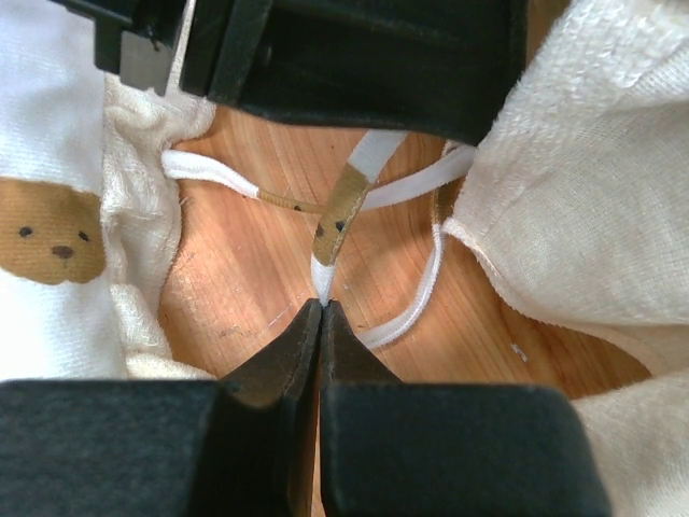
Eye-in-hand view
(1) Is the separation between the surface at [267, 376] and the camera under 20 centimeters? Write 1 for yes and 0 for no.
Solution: 1
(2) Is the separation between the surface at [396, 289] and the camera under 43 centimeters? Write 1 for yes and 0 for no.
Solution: 1
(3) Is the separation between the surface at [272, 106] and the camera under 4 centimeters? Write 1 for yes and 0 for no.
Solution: 0
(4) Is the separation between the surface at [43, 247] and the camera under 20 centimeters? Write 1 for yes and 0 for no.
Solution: 1
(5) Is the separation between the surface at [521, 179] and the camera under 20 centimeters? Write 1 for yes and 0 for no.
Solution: 1
